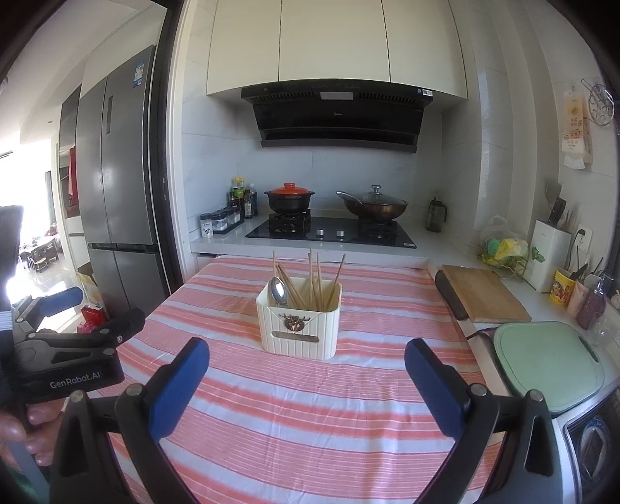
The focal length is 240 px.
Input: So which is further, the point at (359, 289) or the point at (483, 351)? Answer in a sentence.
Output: Out of the point at (359, 289) and the point at (483, 351), the one further from the camera is the point at (359, 289).
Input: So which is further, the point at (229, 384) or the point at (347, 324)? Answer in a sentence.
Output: Out of the point at (229, 384) and the point at (347, 324), the one further from the camera is the point at (347, 324).
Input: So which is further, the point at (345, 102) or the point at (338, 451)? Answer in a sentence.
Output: Out of the point at (345, 102) and the point at (338, 451), the one further from the camera is the point at (345, 102).
